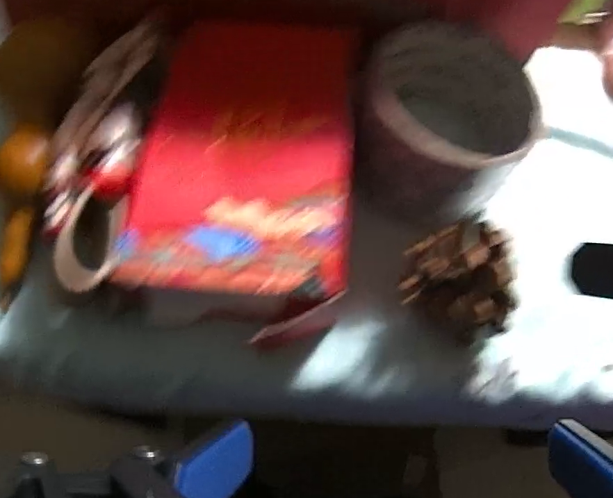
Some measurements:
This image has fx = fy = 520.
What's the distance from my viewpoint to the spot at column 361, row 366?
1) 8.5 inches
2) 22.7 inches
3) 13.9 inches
1
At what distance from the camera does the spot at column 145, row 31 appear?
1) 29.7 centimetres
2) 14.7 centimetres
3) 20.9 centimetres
3
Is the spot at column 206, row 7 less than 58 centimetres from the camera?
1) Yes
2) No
1
